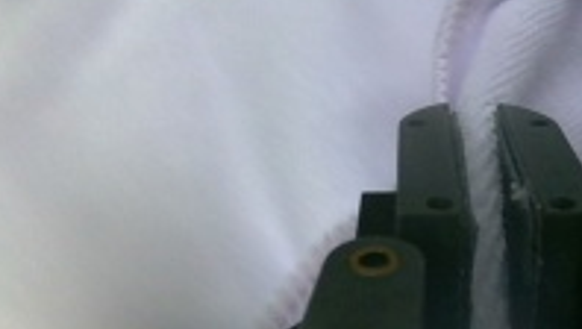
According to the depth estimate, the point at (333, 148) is 17.7 cm from the camera.
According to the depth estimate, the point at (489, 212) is 9.2 cm from the camera.
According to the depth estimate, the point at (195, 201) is 18.8 cm from the camera.
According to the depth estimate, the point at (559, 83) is 14.0 cm from the camera.
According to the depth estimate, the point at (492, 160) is 9.8 cm from the camera.
